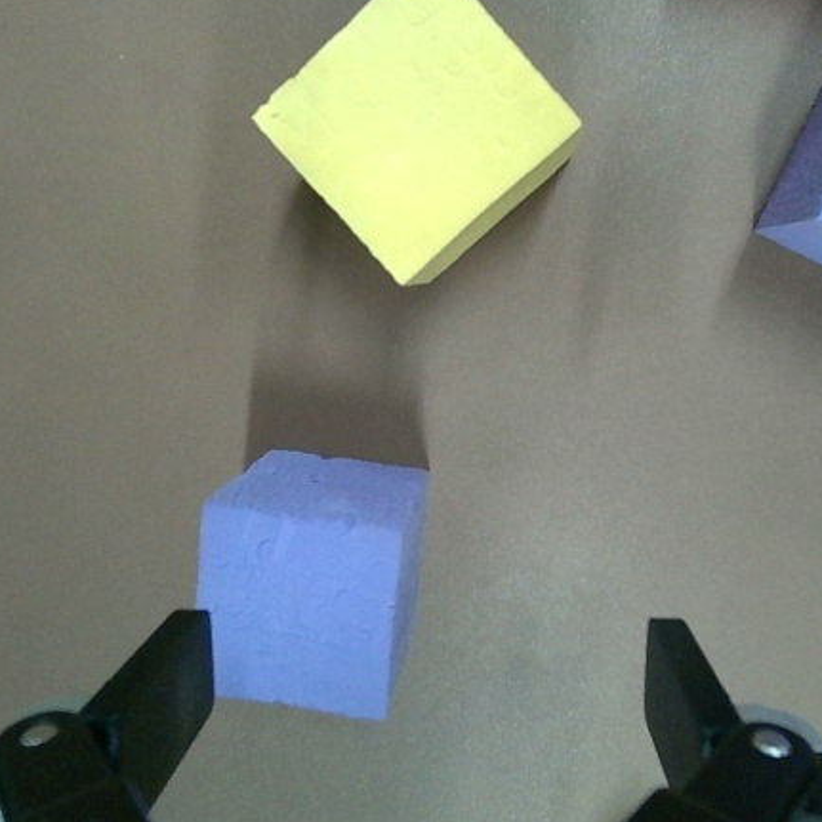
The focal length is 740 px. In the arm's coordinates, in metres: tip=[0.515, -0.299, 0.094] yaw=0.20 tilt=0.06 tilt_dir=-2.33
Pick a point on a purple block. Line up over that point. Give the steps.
Purple block: at (313, 580)
Going straight down, the gripper lands at: (462, 515)
Gap right in the image ≈ -0.038 m
Gap up in the image ≈ 0.000 m
Image right, in the arm's axes = (cos(yaw), sin(yaw)) = (cos(0.20), sin(0.20)) = (0.980, 0.199)
Image up, in the arm's axes = (-sin(yaw), cos(yaw)) = (-0.199, 0.980)
Move = gap right * image right + gap up * image up = -0.038 * (0.980, 0.199) + 0.000 * (-0.199, 0.980) = (-0.037, -0.008) m
Target = tip + move = (0.515, -0.299) + (-0.037, -0.008) = (0.478, -0.307) m
Distance to move = sqrt((-0.037)^2 + (-0.008)^2) = 0.038 m
Lined up before the move (within 0.02 m)? 0.038 >= 0.02, so no
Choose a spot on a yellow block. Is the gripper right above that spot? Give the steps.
Yellow block: at (418, 111)
Going straight down, the gripper lands at: (462, 515)
Gap right in the image ≈ -0.004 m
Gap up in the image ≈ 0.125 m
Image right, in the arm's axes = (cos(yaw), sin(yaw)) = (cos(0.20), sin(0.20)) = (0.980, 0.199)
Image up, in the arm's axes = (-sin(yaw), cos(yaw)) = (-0.199, 0.980)
Move = gap right * image right + gap up * image up = -0.004 * (0.980, 0.199) + 0.125 * (-0.199, 0.980) = (-0.029, 0.122) m
Target = tip + move = (0.515, -0.299) + (-0.029, 0.122) = (0.486, -0.177) m
Distance to move = sqrt((-0.029)^2 + 0.122^2) = 0.125 m
Lined up (within 0.02 m)? 0.125 >= 0.02, so no
